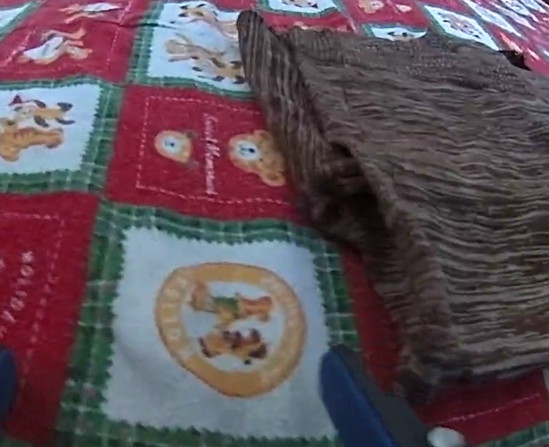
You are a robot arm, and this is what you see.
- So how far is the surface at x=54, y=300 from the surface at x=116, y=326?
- 0.9 in
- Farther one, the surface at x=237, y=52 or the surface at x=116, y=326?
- the surface at x=237, y=52
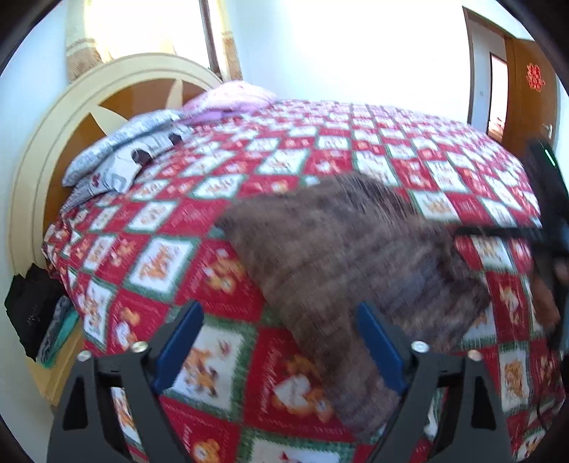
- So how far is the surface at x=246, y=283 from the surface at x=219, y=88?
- 52.3 in
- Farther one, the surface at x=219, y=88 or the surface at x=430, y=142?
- the surface at x=219, y=88
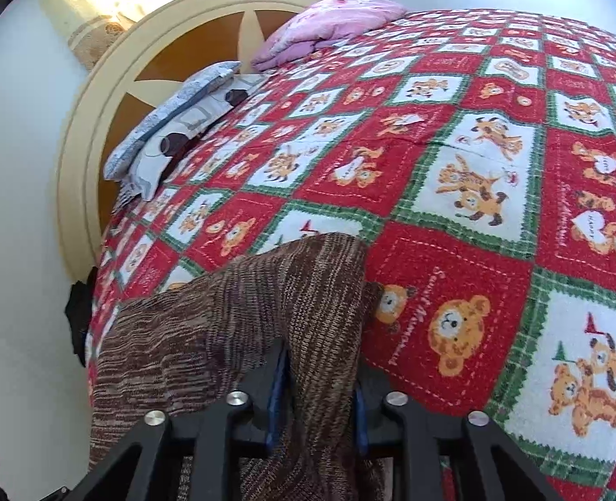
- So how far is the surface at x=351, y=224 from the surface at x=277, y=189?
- 4.0 in
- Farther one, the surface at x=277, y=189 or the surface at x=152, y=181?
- the surface at x=152, y=181
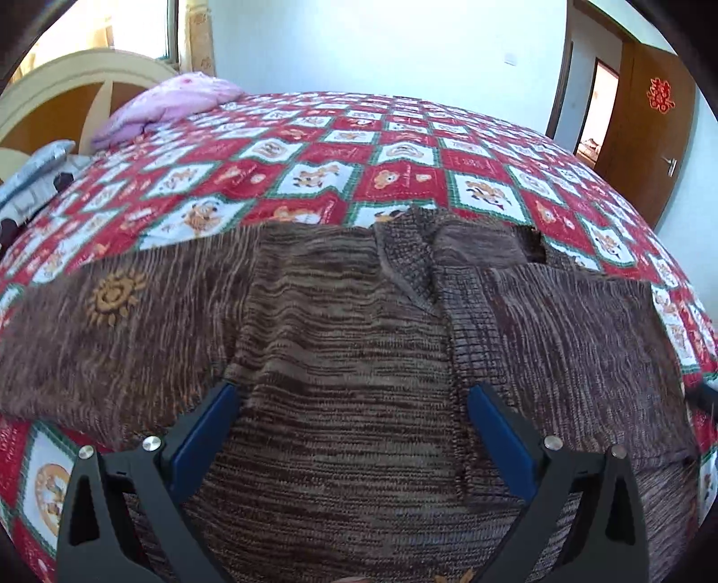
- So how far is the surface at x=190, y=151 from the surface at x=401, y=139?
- 13.9 in
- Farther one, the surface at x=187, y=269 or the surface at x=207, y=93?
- the surface at x=207, y=93
